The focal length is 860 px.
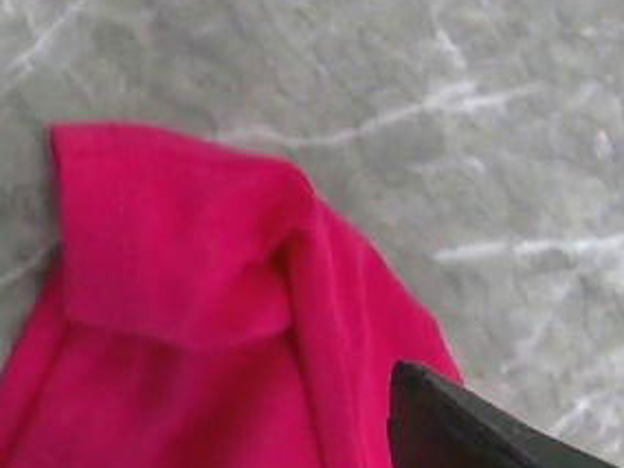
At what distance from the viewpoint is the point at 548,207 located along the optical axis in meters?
0.28

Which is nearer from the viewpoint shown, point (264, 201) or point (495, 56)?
point (264, 201)

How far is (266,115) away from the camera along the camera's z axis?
22.1 centimetres

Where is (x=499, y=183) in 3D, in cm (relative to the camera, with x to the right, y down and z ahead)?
(5.4, -1.4, 26.4)

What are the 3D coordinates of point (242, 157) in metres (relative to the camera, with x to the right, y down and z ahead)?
(-0.016, -0.018, 0.203)

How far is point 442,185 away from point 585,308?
0.07 m

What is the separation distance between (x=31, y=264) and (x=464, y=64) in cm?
13.0

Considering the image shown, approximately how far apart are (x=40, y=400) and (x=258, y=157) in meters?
0.08

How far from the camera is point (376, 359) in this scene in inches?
9.36

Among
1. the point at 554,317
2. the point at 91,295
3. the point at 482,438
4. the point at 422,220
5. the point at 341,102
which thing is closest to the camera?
the point at 482,438

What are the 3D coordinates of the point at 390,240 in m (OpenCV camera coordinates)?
(0.021, 0.002, 0.248)

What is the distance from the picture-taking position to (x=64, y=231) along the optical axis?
0.607 feet

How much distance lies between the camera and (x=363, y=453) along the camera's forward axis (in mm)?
241

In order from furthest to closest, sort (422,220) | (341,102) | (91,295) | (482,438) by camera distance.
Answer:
(422,220)
(341,102)
(91,295)
(482,438)

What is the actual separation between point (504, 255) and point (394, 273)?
0.04m

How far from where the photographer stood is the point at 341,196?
0.778 ft

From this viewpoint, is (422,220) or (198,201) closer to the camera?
(198,201)

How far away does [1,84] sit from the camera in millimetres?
186

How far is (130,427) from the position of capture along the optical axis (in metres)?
0.21

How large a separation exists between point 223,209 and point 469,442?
3.98 inches

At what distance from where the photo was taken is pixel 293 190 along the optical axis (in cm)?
20.6
